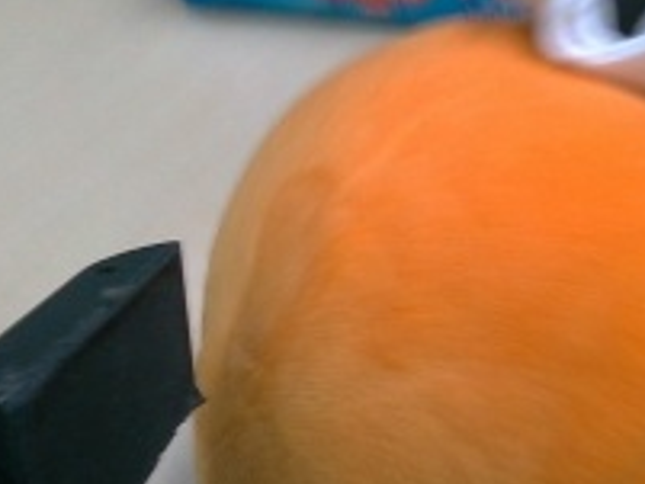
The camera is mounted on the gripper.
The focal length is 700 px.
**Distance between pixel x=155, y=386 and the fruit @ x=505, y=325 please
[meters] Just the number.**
0.044

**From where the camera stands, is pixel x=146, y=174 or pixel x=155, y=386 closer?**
pixel x=155, y=386

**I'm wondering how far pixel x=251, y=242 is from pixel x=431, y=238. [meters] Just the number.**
0.025

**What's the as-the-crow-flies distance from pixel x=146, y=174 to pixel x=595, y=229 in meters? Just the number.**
0.202

